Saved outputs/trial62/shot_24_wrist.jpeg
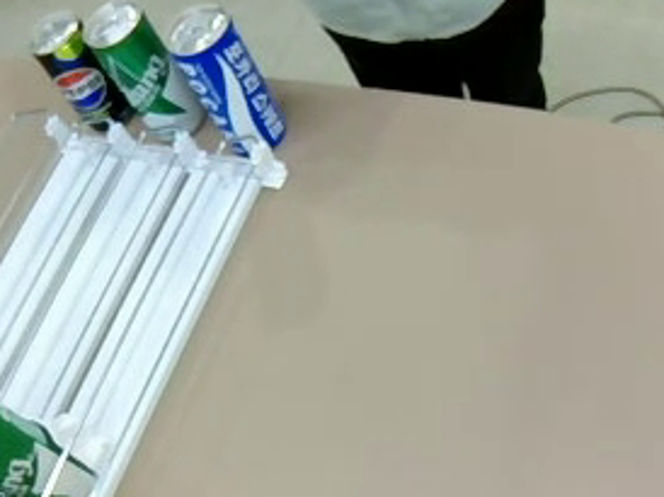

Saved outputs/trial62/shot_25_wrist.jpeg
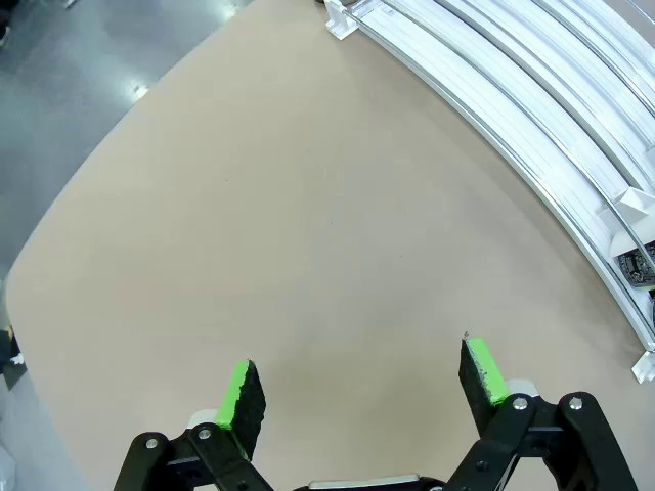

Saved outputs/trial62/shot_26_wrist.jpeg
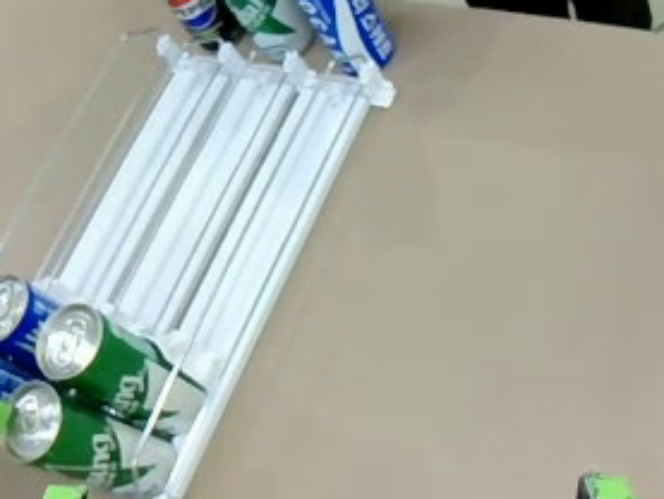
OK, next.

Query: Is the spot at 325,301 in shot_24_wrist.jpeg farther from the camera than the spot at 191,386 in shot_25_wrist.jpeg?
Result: yes
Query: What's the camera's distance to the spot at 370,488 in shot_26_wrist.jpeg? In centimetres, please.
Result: ~56.3 centimetres
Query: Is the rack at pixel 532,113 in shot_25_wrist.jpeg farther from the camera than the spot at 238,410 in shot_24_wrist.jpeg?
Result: no
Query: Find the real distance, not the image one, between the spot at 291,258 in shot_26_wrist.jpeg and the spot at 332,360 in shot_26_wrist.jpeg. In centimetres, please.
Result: ~9.2 centimetres
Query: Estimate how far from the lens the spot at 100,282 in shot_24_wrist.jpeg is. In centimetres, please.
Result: ~70.2 centimetres
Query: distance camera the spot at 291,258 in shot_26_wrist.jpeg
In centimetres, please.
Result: ~66.2 centimetres
